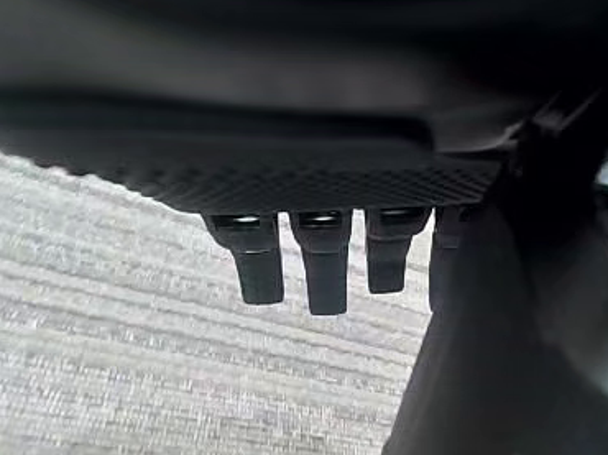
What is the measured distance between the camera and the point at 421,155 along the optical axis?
7.2 cm

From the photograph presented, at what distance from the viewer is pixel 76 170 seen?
2.88 inches

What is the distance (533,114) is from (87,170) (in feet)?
0.20

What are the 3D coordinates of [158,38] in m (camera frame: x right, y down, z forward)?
(-0.014, -0.018, 0.051)

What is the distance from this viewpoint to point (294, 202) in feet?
0.31

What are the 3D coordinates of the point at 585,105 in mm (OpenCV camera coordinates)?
(35, -15, 60)

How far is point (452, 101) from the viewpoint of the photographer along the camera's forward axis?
6.0cm

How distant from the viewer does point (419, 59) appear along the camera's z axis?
0.179 ft

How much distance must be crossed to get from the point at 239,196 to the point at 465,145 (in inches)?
1.62

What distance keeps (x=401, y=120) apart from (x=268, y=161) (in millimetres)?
22

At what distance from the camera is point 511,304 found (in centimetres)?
5.8

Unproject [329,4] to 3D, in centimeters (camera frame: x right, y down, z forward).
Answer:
(0.3, -2.1, 4.9)

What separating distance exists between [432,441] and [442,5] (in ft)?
0.17

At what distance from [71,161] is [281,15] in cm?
3.7

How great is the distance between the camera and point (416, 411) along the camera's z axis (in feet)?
0.23

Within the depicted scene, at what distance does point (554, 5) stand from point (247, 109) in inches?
1.37

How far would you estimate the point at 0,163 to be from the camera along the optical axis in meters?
0.29

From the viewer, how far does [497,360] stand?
0.06 meters
